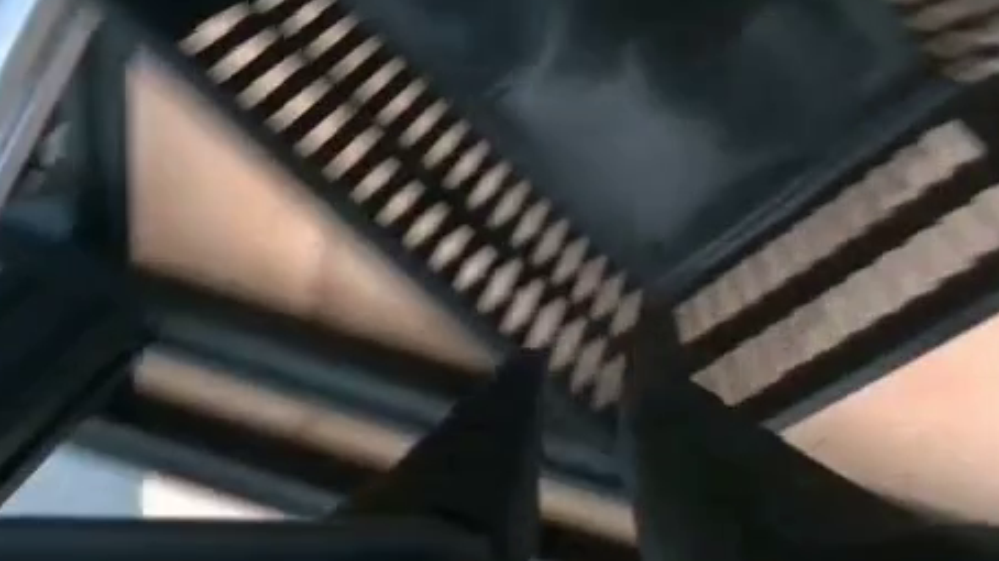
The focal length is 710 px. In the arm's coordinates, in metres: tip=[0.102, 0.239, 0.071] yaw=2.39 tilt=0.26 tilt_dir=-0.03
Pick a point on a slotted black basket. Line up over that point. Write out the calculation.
Slotted black basket: at (694, 82)
Going straight down, the gripper lands at: (632, 165)
Gap right in the picture ≈ 0.013 m
Gap up in the picture ≈ 0.022 m
Picture right, in the arm's axes = (cos(yaw), sin(yaw)) = (cos(2.39), sin(2.39)) = (-0.731, 0.683)
Picture up, in the arm's axes = (-sin(yaw), cos(yaw)) = (-0.683, -0.731)
Move = gap right · picture right + gap up · picture up = 0.013 · (-0.731, 0.683) + 0.022 · (-0.683, -0.731) = (-0.025, -0.007) m
Target = tip + move = (0.102, 0.239) + (-0.025, -0.007) = (0.077, 0.232) m
Distance to move = √((-0.025)² + (-0.007)²) = 0.026 m
Lined up before the move (within 0.02 m)? 0.026 ≥ 0.02, so no
